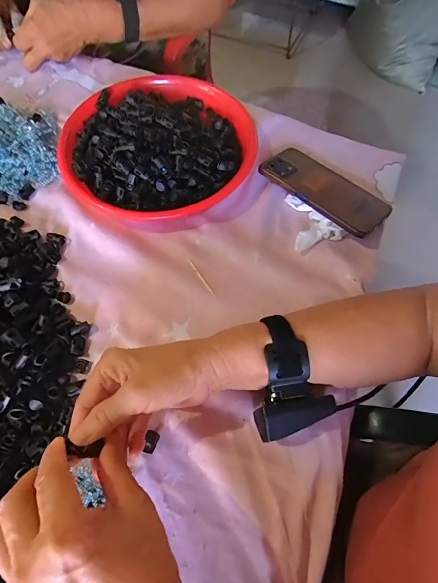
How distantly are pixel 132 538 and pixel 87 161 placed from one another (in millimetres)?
397

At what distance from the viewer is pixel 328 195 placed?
1.357ft

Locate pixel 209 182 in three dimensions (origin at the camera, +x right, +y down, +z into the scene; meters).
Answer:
(-0.011, -0.136, 0.420)

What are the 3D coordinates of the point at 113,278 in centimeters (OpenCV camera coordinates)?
(-12.1, -1.5, 38.1)

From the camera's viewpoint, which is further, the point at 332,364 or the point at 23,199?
the point at 23,199

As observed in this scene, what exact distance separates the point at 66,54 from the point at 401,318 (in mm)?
623

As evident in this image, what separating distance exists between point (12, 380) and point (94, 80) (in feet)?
1.562

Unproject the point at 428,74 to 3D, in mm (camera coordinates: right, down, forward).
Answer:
(828, -854, 1341)

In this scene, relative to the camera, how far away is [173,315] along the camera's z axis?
1.192 feet

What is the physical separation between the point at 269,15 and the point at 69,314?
6.677ft

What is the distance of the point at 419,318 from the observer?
298 mm

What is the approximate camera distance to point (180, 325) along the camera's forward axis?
35.8cm

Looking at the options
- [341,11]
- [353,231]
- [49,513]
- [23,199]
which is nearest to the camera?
[49,513]

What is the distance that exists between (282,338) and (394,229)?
1606 mm

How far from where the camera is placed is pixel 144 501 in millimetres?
221

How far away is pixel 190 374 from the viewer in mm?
259

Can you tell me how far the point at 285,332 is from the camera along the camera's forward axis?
0.953ft

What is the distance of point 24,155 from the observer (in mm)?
440

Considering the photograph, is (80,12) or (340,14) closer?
(80,12)

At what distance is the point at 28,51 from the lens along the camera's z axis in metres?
0.523

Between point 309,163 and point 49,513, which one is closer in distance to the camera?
point 49,513

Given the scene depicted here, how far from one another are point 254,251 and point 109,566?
1.020 ft

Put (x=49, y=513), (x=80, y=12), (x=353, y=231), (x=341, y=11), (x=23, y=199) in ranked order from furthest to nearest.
(x=341, y=11), (x=80, y=12), (x=23, y=199), (x=353, y=231), (x=49, y=513)
